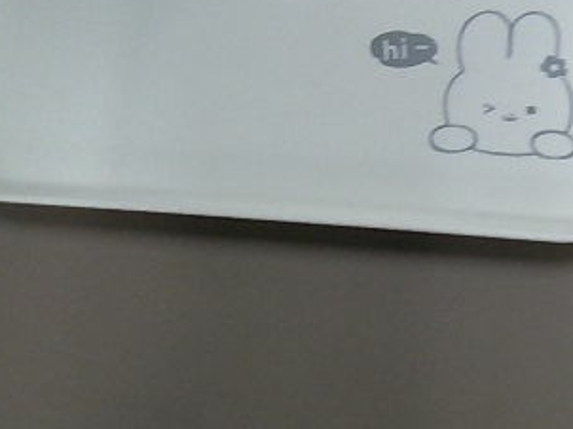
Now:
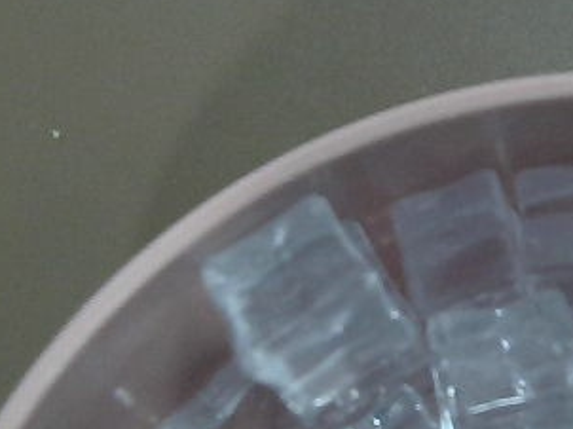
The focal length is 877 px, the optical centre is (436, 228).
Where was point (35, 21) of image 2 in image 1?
out of view
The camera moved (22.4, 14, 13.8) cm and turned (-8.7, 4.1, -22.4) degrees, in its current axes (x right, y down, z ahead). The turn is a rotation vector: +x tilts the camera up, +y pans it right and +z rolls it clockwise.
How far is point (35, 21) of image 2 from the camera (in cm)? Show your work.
Match in image 1: out of view, so can't triangulate
Depth ≈ 21.6 cm
